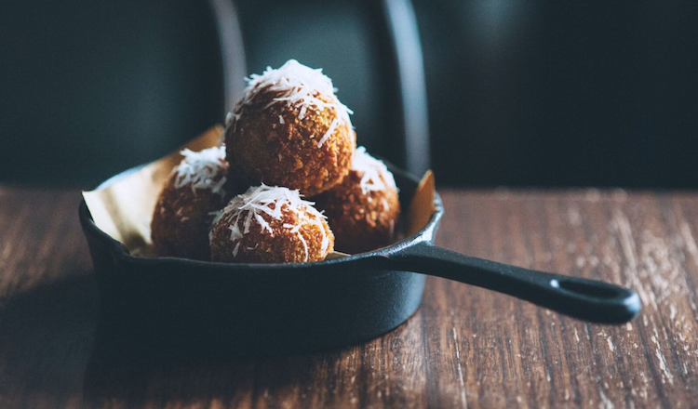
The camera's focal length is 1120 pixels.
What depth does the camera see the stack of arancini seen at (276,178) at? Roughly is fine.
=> It's about 19 in away.
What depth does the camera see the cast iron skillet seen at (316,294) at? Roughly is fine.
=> It's about 17 in away.
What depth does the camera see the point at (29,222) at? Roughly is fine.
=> It's about 24 in away.
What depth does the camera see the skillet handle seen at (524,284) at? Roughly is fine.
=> It's about 16 in away.
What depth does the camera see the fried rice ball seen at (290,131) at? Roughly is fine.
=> It's about 18 in away.
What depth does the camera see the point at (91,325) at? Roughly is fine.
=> It's about 19 in away.
